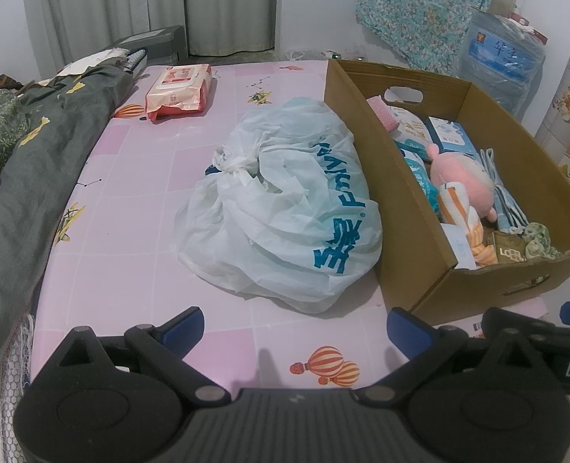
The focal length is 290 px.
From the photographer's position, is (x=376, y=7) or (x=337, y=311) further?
(x=376, y=7)

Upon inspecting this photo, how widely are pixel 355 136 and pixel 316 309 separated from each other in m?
0.197

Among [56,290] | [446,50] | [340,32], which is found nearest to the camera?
[56,290]

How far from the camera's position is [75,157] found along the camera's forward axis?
1.220ft

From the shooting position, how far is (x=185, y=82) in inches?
18.81

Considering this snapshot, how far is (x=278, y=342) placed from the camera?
25.1 cm

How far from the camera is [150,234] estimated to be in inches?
12.54

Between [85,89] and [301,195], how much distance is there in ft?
1.910

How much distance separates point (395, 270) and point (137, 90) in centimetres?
64.6

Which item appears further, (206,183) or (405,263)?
(206,183)

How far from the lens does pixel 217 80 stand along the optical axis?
0.595 m

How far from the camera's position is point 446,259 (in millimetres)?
167

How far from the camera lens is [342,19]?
5.456 ft

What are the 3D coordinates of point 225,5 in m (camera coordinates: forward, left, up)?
(1.749, 0.496, 1.808)

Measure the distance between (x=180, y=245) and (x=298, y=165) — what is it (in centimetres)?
14.3

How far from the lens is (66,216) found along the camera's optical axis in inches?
12.61

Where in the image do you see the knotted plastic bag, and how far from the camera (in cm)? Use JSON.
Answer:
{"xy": [289, 207], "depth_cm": 22.3}

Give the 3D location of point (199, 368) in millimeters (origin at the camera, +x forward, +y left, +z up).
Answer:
(232, 78, -123)
